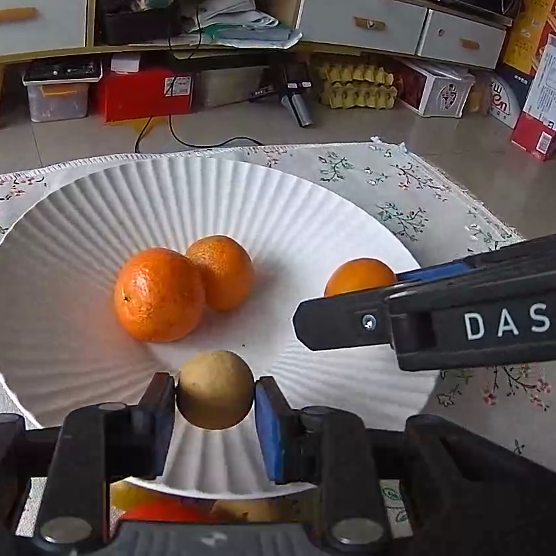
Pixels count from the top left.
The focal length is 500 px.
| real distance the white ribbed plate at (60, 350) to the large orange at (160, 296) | 0.05 metres |
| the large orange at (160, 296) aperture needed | 0.04 metres |
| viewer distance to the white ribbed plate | 0.20 metres |
